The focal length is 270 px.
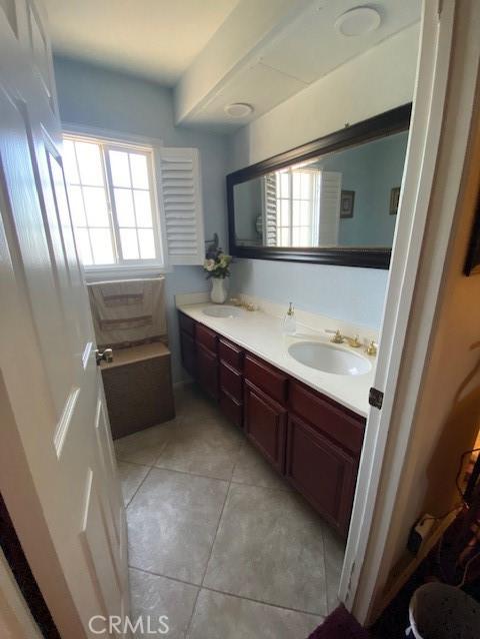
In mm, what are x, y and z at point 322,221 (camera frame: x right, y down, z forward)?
(495, -591, 1629)

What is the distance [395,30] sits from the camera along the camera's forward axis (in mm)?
1163

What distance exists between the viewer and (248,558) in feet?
4.10

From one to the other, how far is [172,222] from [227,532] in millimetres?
2208

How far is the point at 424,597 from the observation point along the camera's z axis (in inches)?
34.9

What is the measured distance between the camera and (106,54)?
1700mm

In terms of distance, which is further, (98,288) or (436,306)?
(98,288)

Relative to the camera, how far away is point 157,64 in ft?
5.94

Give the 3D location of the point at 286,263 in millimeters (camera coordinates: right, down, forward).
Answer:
(342, -415, 1993)

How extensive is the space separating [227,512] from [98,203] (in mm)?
2329

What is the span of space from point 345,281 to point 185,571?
1647 mm

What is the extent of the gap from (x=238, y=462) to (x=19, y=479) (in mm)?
1625

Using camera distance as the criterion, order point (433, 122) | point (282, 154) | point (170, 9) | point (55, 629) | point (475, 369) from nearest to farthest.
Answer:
point (55, 629) → point (433, 122) → point (475, 369) → point (170, 9) → point (282, 154)

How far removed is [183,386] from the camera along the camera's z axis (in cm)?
272

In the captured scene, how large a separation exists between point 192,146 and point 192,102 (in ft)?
1.55

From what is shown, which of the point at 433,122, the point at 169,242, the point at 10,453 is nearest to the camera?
the point at 10,453

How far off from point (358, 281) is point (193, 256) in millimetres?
1435

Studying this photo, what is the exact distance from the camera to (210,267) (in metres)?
2.40

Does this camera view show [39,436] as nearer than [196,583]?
Yes

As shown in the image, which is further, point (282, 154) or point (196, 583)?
point (282, 154)

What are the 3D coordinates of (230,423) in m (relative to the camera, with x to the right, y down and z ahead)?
(-0.08, 0.84, 2.19)

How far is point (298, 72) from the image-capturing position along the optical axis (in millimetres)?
1449

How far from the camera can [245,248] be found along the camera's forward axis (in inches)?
92.8
